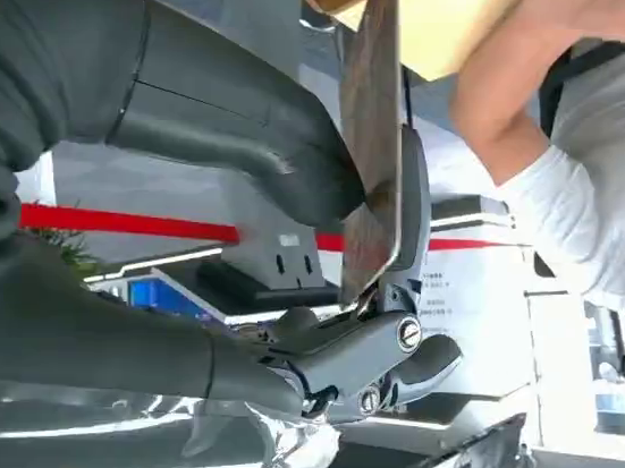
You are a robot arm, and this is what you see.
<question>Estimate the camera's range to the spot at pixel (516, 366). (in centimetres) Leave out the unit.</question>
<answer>496</answer>
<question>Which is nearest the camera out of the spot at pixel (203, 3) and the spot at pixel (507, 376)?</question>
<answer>spot at pixel (203, 3)</answer>
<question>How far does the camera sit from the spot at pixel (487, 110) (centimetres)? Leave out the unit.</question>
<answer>58</answer>
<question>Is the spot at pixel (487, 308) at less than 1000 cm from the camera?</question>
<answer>yes</answer>
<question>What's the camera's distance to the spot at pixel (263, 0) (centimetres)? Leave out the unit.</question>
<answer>134</answer>
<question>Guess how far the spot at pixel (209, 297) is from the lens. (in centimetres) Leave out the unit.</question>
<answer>111</answer>
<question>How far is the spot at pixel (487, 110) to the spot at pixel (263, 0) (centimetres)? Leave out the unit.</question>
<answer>97</answer>
